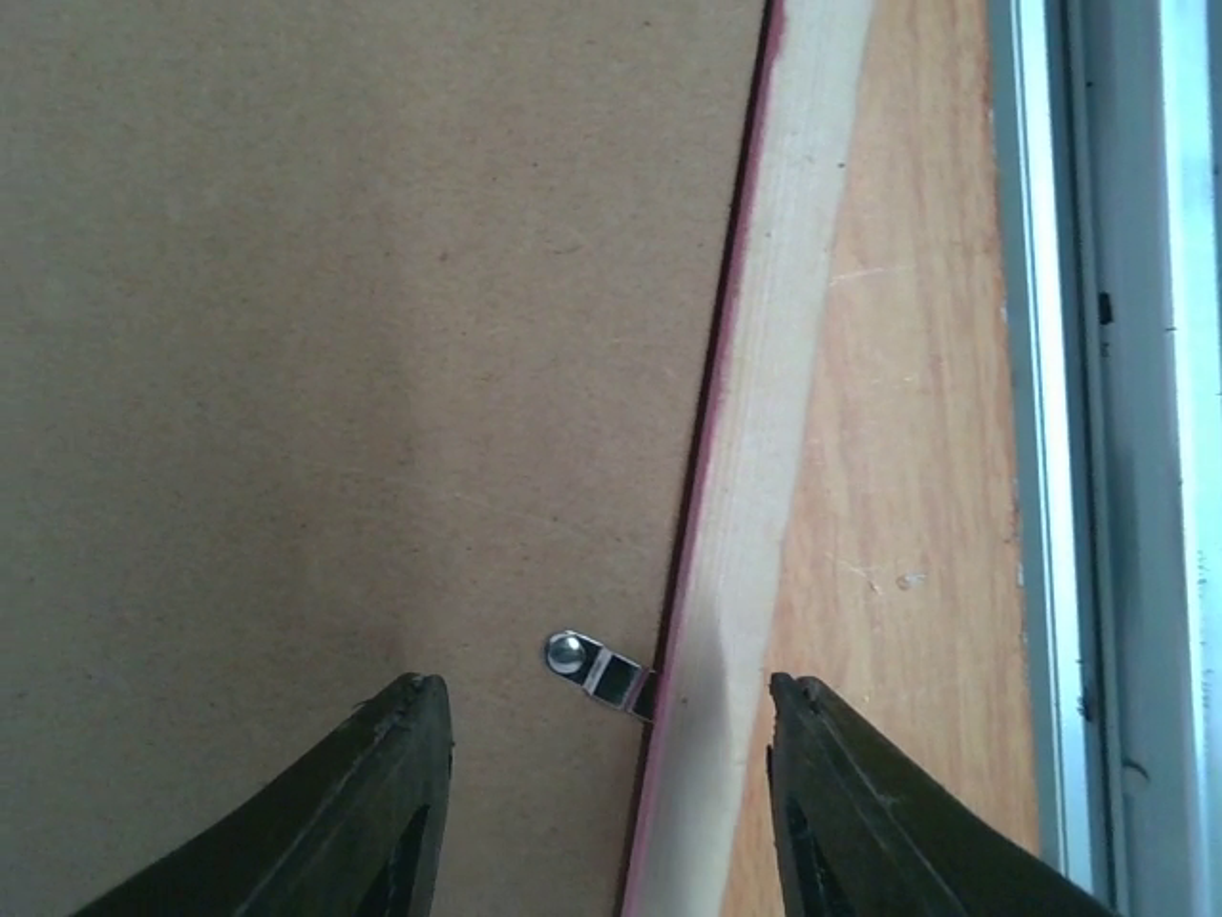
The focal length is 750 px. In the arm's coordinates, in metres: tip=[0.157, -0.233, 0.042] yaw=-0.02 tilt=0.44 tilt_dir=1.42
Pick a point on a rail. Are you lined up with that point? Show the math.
Rail: pixel (1070, 440)
Going straight down, the gripper lands at: (598, 642)
Error right in the image: about 0.098 m
Error up in the image: about 0.036 m
Image right, in the arm's axes = (cos(yaw), sin(yaw)) = (cos(-0.02), sin(-0.02)) = (1.000, -0.020)
Image up, in the arm's axes = (-sin(yaw), cos(yaw)) = (0.020, 1.000)
Move = error right * image right + error up * image up = 0.098 * (1.000, -0.020) + 0.036 * (0.020, 1.000) = (0.099, 0.034) m
Target = tip + move = (0.157, -0.233) + (0.099, 0.034) = (0.256, -0.199) m
Length of the move = sqrt(0.099^2 + 0.034^2) = 0.105 m
Lined up (within 0.02 m)? 0.105 >= 0.02, so no
